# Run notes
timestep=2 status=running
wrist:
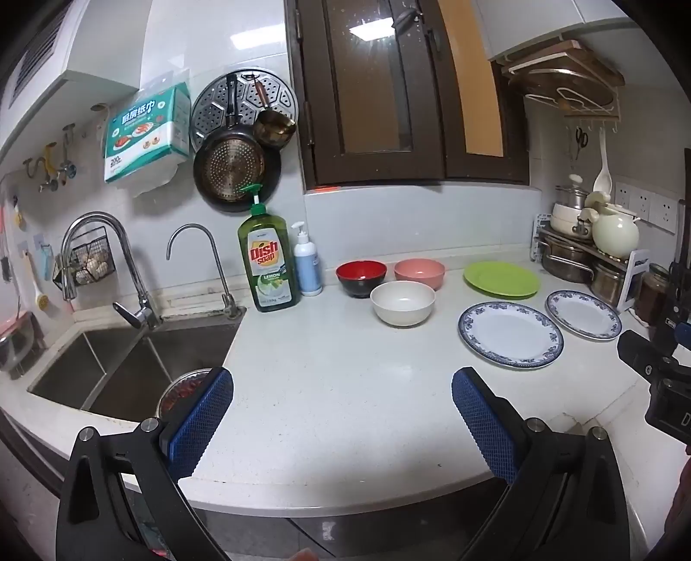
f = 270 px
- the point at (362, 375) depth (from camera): 39.3 centimetres
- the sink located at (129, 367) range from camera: 47.9 centimetres
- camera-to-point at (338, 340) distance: 48.4 centimetres
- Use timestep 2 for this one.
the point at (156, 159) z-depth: 42.3 centimetres
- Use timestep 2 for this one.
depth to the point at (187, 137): 48.6 centimetres
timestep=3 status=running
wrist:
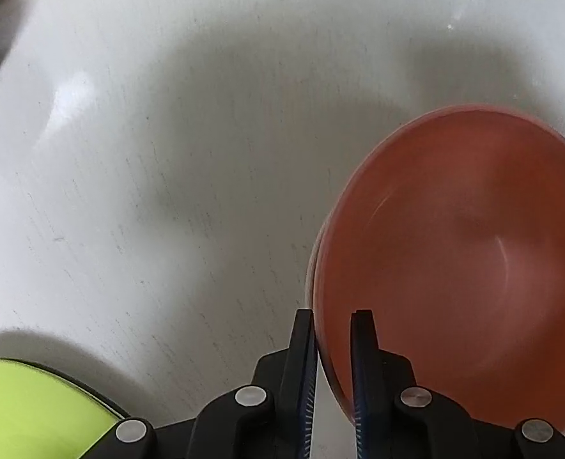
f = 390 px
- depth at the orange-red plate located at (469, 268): 15.1 centimetres
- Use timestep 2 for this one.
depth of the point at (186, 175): 55.1 centimetres
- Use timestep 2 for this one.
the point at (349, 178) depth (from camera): 64.5 centimetres
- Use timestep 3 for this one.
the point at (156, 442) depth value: 7.0 centimetres
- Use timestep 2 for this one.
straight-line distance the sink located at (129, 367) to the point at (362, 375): 56.8 centimetres
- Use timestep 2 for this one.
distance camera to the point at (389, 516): 22.1 centimetres
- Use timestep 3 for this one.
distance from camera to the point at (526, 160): 12.9 centimetres
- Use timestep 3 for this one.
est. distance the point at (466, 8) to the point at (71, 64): 29.6 centimetres
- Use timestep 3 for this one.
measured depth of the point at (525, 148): 12.5 centimetres
